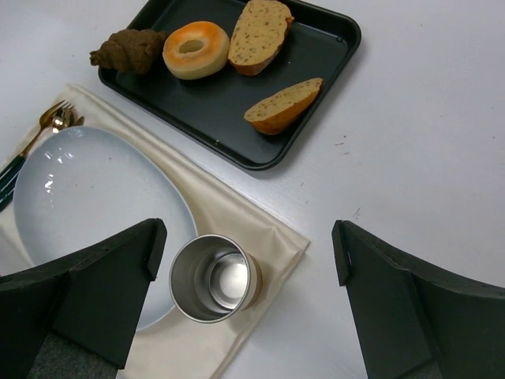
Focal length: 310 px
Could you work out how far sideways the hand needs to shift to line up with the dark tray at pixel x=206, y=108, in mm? left: 70 millimetres
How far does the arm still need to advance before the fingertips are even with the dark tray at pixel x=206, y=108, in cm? ~27.9 centimetres
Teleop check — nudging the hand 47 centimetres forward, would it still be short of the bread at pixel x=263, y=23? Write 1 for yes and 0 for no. 0
